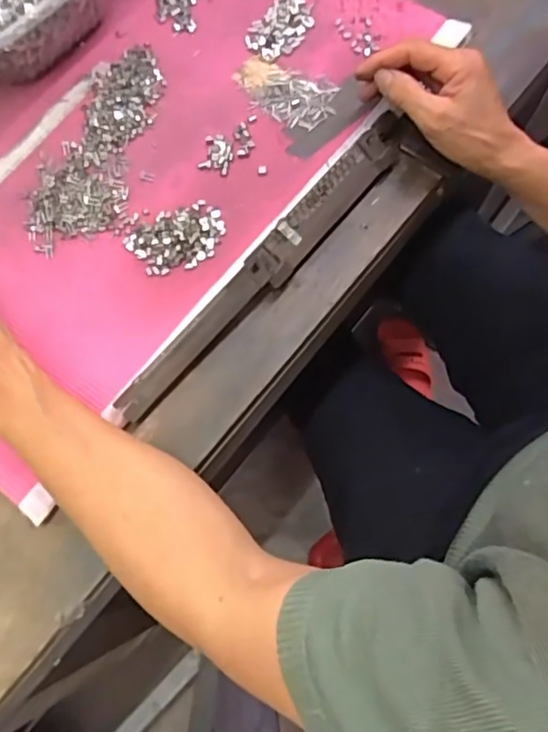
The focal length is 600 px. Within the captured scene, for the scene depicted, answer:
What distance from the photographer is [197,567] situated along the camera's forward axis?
36.3 cm

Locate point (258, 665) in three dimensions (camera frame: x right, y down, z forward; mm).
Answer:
(-9, 159, 330)

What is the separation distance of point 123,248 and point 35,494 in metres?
0.193

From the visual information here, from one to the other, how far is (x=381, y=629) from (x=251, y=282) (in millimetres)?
254

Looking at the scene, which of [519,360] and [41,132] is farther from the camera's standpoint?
[519,360]

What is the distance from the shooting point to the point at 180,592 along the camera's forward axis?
356mm

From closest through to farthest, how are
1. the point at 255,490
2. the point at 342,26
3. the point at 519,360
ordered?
1. the point at 342,26
2. the point at 519,360
3. the point at 255,490

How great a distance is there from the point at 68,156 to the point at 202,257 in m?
0.151

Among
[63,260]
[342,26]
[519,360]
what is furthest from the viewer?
[519,360]

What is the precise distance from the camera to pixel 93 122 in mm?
492

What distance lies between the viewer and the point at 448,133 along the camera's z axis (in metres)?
0.437

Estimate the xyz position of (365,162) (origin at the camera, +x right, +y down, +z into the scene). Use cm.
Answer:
(7.2, -16.0, 47.0)

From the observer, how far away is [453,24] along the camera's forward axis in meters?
0.510

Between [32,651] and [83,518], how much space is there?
10.4 centimetres

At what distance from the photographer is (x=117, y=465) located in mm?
383

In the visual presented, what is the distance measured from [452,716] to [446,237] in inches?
19.24

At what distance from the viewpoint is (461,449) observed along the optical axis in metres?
0.579

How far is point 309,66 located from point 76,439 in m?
0.363

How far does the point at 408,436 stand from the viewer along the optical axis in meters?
0.613

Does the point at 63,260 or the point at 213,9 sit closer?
the point at 63,260

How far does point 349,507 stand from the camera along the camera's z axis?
580 mm

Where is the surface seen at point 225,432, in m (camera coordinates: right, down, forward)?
(-0.036, 0.047, 0.440)

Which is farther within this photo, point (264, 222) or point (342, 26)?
point (342, 26)
